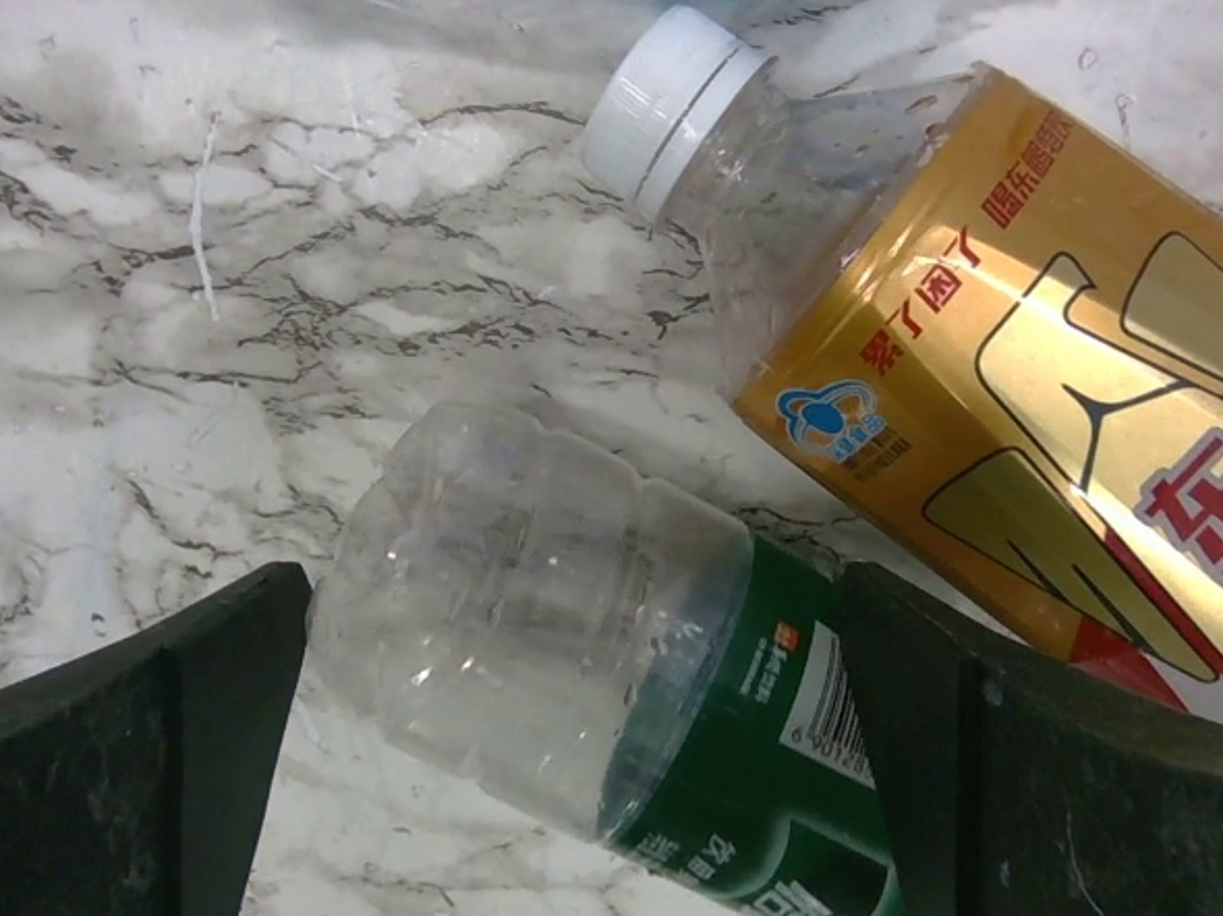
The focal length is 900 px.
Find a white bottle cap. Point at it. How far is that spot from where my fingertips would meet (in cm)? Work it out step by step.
Where the fingertips would meet: pixel (568, 581), depth ~ 14.9 cm
White bottle cap: pixel (691, 65), depth ~ 12.9 cm
Forward = object depth - fingertip depth = 12.9 - 14.9 = -2.0 cm
Right of the fingertips ~ 1.9 cm
Down from the fingertips ~ -7.7 cm
Distance = sqrt(forward**2 + right**2 + down**2) = sqrt((-2.0)**2 + 1.9**2 + (-7.7)**2) = 8.2 cm
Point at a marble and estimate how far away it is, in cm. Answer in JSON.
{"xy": [148, 231], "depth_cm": 19.5}
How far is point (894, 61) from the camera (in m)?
0.17
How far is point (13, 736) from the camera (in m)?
0.08
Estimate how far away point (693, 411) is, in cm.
18.8
